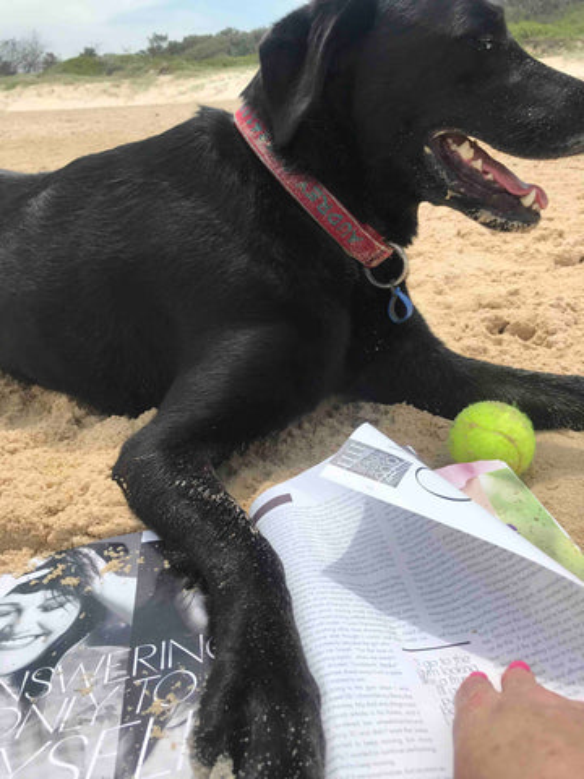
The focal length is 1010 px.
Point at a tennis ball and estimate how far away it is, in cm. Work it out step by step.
Position in the image: (493, 435)
Endpoints: (451, 427), (534, 442)
Apparent size = √((534 − 451)² + (442 − 427)²) = 84 px
Physical size ≈ 6.6 cm
Depth = focal length × physical size ÷ apparent size = 1010 × 6.6 ÷ 84 = 79.4 cm
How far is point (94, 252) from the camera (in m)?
0.896
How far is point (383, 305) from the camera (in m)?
0.880
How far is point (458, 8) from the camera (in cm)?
79.6
